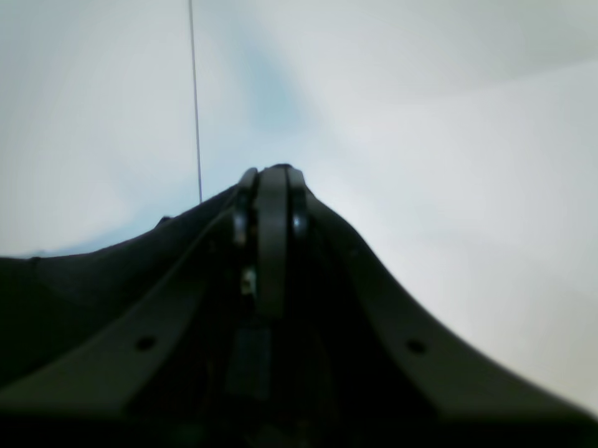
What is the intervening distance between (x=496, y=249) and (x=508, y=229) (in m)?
0.014

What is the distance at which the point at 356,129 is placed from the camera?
0.227m

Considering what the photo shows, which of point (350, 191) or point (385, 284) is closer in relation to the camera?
point (385, 284)

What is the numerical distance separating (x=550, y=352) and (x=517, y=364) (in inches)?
0.76

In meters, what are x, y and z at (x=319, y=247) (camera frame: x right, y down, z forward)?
(0.005, 0.006, 0.088)

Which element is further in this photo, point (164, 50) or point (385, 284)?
point (164, 50)

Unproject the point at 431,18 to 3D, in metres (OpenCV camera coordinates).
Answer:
(0.088, -0.137, 0.232)

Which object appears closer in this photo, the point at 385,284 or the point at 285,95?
the point at 385,284

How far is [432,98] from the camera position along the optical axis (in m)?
0.224

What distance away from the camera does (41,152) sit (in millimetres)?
256

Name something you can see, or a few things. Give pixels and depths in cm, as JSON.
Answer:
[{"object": "table", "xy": [441, 155], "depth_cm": 21.9}]

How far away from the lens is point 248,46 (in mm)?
245

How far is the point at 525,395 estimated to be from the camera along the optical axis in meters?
0.050

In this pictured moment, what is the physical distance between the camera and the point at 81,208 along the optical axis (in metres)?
0.245

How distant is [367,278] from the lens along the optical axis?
0.242 feet

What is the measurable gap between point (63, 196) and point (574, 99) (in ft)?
1.152

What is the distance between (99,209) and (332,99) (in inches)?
7.27

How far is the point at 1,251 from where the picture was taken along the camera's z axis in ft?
0.818
